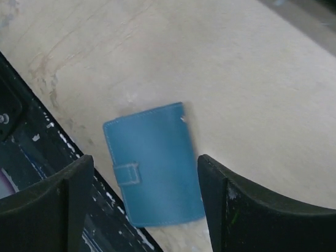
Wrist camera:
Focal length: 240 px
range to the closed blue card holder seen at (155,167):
21.0 cm
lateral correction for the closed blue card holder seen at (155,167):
0.9 cm right
